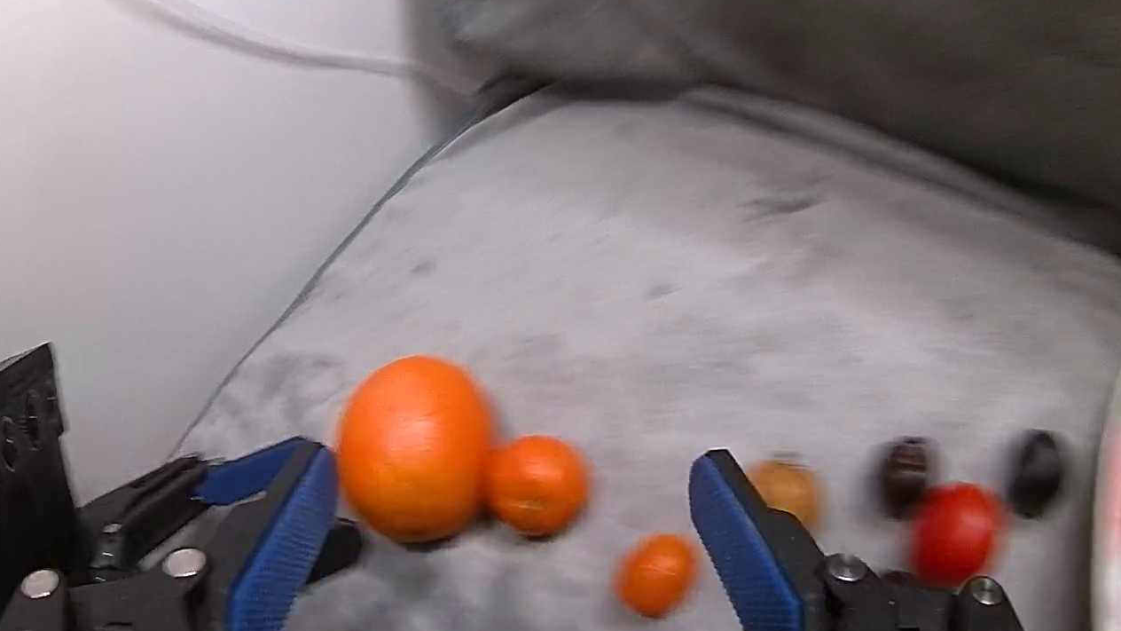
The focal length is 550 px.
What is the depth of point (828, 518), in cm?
14.7
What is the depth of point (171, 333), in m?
0.320
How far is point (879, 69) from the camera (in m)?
0.182
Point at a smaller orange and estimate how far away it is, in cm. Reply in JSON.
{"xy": [536, 479], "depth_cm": 18.1}
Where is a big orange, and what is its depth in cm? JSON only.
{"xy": [413, 431], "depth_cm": 18.6}
